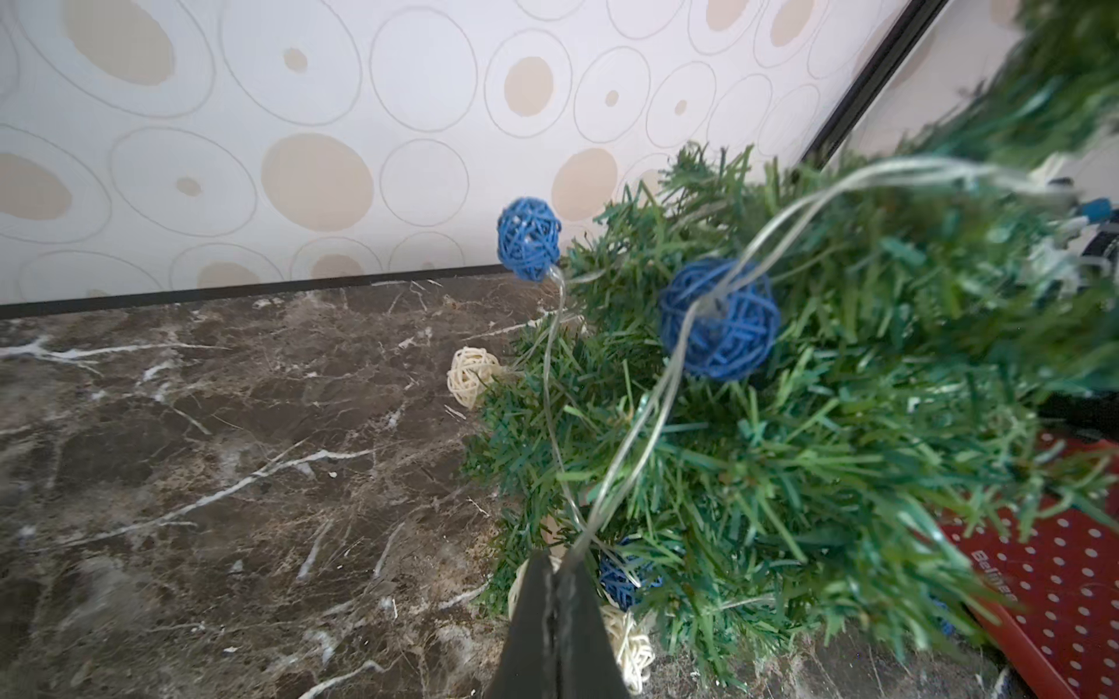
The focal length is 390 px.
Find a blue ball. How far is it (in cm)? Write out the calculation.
Position in the image: (526, 224)
Edge pixels: (499, 238), (557, 240)
Size in the image = sqrt((557 - 499)^2 + (240 - 238)^2) = 58 px
Actual size: about 2.1 cm
Depth = focal length * actual size / size in the image = 390 * 2.1 / 58 = 14.1 cm
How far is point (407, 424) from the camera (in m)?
0.387
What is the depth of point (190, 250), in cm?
41.6
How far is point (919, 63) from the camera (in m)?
0.563
